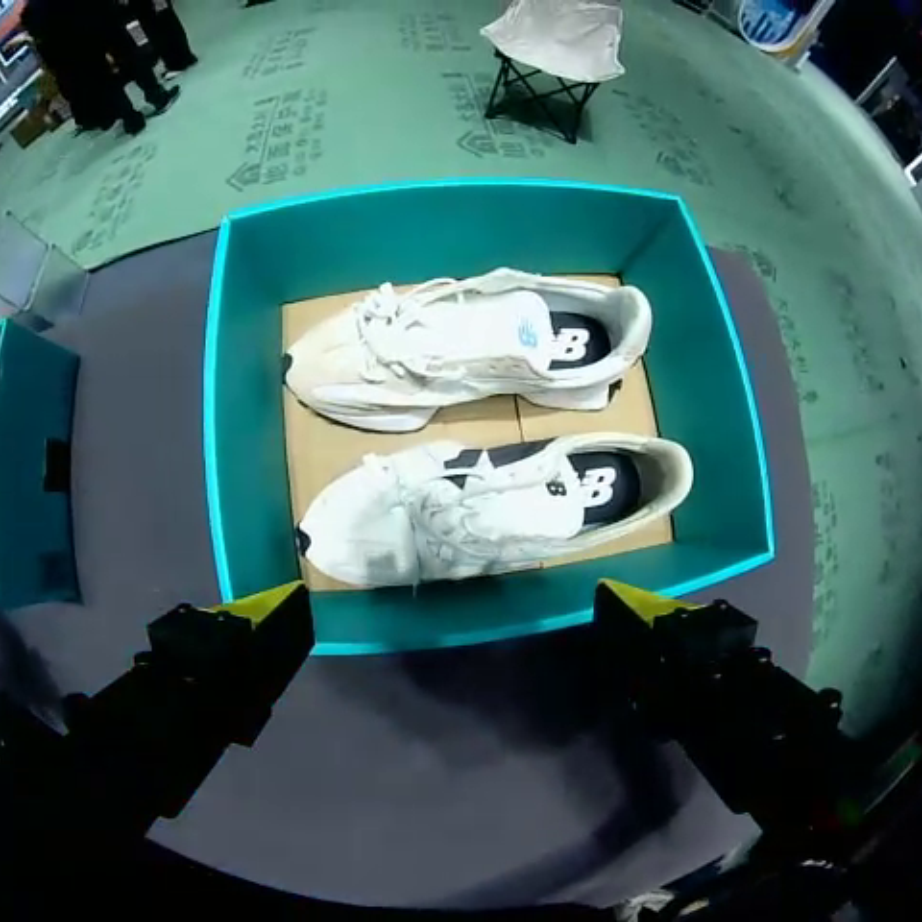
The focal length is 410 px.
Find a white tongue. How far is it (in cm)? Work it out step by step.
Position in the image: (509, 321)
Edges: (425, 317), (553, 332)
Span in the image = √((553 − 425)² + (332 − 317)²) = 129 px
Physical span ≈ 9.3 cm
Depth = focal length × physical span ÷ span in the image = 410 × 9.3 ÷ 129 = 29.6 cm
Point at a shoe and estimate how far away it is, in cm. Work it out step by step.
Position in the image: (440, 509)
Edges: (488, 449), (502, 571)
Span in the image = √((502 − 488)² + (571 − 449)²) = 123 px
Physical span ≈ 8.4 cm
Depth = focal length × physical span ÷ span in the image = 410 × 8.4 ÷ 123 = 28.0 cm
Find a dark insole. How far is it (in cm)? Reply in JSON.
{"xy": [582, 340], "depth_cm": 32.6}
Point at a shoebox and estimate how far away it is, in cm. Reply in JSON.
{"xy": [292, 250], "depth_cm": 28.7}
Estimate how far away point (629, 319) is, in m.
0.28
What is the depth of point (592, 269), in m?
0.38
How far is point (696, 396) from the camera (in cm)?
30.1
